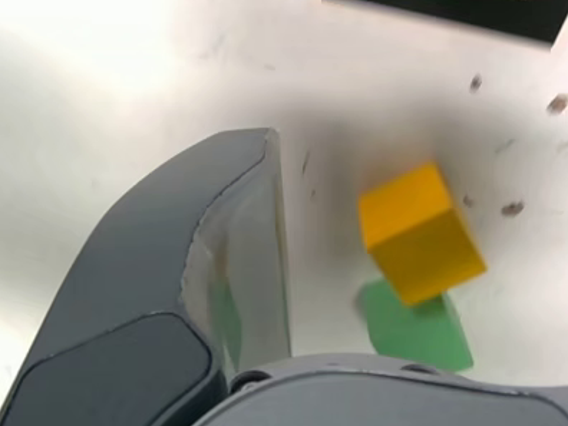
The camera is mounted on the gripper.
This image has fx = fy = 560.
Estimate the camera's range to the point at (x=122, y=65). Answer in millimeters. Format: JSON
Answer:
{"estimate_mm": 236}
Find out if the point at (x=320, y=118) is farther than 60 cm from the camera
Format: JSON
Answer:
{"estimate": false}
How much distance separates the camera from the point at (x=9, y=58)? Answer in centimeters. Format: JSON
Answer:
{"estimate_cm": 23.5}
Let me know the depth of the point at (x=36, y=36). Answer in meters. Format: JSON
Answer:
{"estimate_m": 0.229}
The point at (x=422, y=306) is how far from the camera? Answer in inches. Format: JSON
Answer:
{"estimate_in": 10.7}
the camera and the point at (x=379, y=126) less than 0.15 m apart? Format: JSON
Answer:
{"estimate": false}
